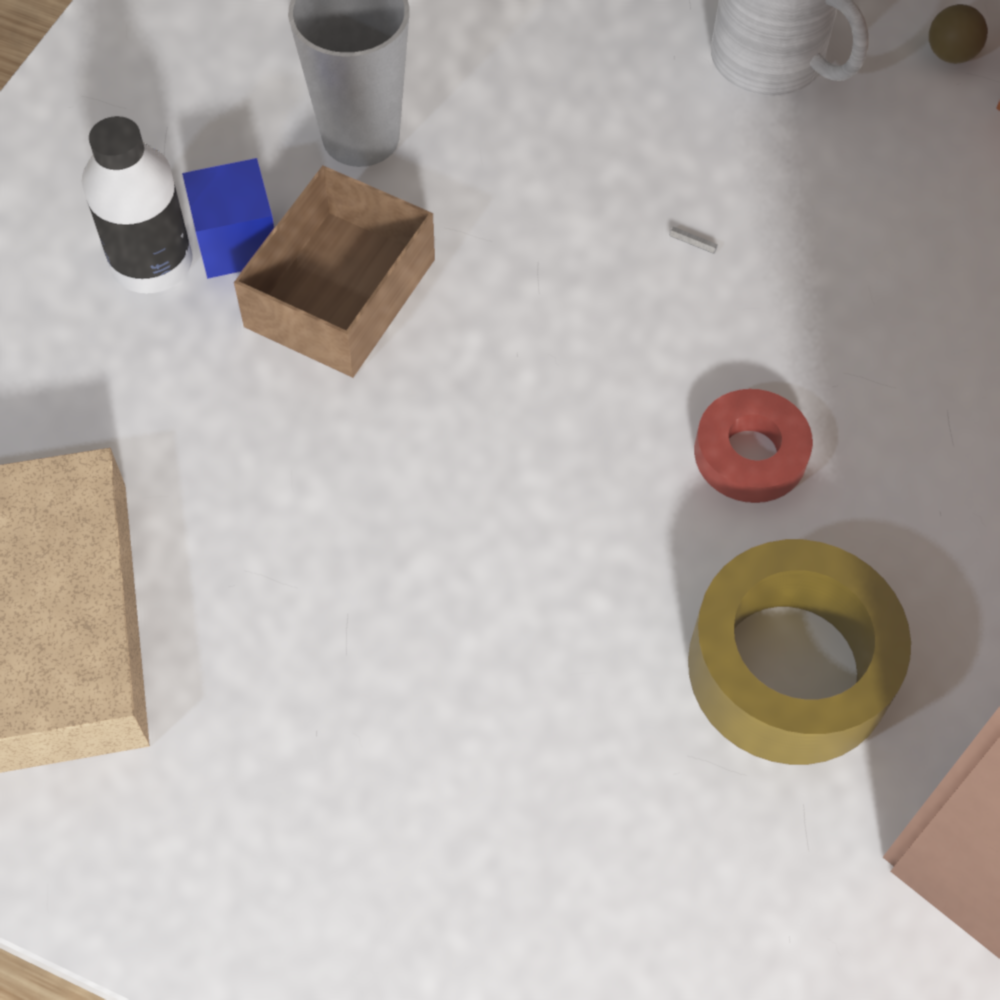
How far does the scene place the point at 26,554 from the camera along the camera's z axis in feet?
2.888

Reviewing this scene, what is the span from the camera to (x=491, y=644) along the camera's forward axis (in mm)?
907

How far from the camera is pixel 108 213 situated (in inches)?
37.55

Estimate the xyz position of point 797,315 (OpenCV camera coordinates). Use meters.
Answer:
(0.190, -0.118, 1.019)

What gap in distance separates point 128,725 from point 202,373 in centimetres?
24.8

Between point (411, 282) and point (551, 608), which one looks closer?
point (551, 608)

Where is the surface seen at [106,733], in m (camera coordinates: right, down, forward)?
(-0.209, 0.124, 0.847)

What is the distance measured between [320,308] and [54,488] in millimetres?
212

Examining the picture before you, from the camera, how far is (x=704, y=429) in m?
0.955

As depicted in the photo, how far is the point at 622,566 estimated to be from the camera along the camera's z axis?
3.057 ft

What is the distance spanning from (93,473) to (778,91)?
0.539 m

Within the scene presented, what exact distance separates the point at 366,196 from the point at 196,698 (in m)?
0.338

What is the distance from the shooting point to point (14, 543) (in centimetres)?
88.3

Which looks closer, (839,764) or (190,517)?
(839,764)

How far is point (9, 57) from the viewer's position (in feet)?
6.325

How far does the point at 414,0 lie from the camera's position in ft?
3.767

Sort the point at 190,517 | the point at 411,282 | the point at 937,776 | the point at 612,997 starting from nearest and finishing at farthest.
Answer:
1. the point at 612,997
2. the point at 937,776
3. the point at 190,517
4. the point at 411,282
